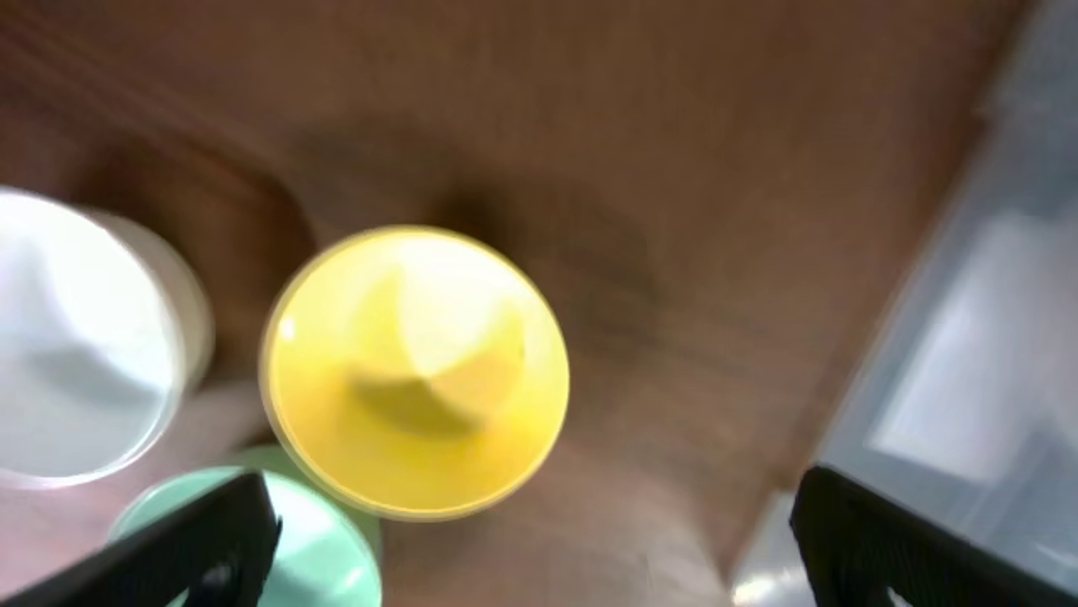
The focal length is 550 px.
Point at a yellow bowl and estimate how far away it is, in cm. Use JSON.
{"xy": [416, 361], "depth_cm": 25.6}
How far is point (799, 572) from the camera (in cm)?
28.9
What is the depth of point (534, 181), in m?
0.241
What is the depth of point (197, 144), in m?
0.235
